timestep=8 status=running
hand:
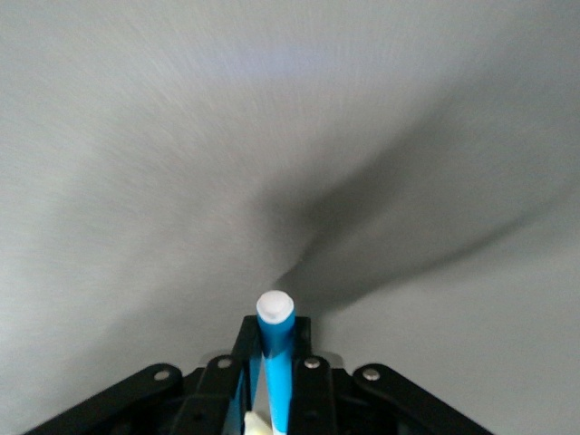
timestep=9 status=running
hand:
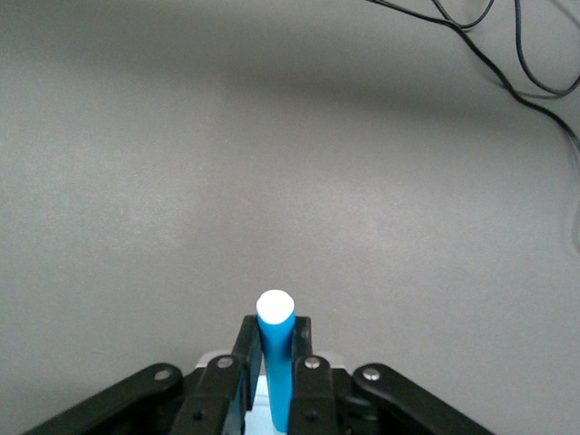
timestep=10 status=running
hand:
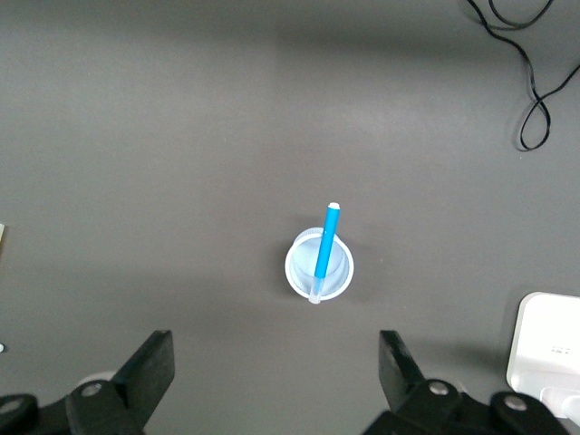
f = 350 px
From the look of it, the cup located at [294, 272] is 51.0 centimeters from the camera.
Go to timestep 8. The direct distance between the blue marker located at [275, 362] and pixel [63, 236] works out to 11.1 centimeters.
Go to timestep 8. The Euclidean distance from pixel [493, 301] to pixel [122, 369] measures 20.8 centimeters.
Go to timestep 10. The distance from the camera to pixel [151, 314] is 58.8 centimeters.
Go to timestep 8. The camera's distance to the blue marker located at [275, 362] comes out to 15.3 centimeters.
